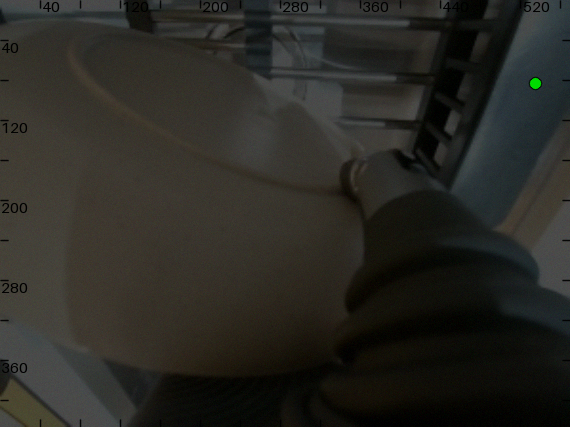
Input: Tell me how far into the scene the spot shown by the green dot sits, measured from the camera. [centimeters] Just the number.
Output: 13.3
